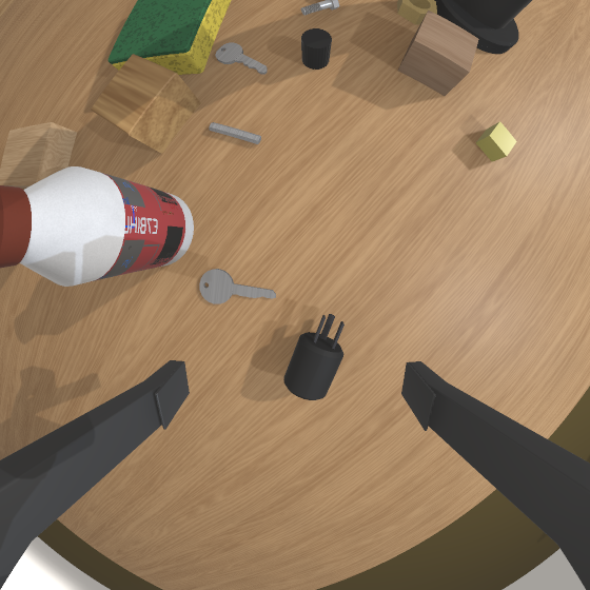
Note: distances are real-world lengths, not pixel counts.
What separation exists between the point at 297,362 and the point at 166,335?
0.360 ft

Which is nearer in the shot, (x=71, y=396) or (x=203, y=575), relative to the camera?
(x=71, y=396)

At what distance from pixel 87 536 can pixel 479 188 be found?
2.578ft

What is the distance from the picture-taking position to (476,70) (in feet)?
0.523

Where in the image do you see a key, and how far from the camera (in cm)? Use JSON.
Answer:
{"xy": [228, 288], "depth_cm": 20.0}

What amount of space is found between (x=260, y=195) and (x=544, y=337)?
0.944 feet

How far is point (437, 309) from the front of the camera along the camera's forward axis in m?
0.200

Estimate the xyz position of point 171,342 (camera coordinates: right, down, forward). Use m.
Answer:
(-0.099, 0.038, 0.213)

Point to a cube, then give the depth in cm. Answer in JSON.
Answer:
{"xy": [146, 102], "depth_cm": 13.3}

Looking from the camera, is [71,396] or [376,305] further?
[71,396]

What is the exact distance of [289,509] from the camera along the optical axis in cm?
24.4

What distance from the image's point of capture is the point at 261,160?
185 mm

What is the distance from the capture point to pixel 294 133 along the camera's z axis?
181 millimetres

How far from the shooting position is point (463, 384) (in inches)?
8.31

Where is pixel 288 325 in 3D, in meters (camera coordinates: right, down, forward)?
(-0.005, 0.022, 0.206)

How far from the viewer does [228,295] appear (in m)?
0.201

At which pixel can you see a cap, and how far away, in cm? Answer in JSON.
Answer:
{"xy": [316, 48], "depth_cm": 14.2}

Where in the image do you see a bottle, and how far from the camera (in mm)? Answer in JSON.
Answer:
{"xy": [91, 227], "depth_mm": 92}

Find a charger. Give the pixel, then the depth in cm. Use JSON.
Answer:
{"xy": [314, 362], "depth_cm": 17.3}

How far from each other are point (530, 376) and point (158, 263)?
1.118ft

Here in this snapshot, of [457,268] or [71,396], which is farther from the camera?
[71,396]

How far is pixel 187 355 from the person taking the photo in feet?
0.703
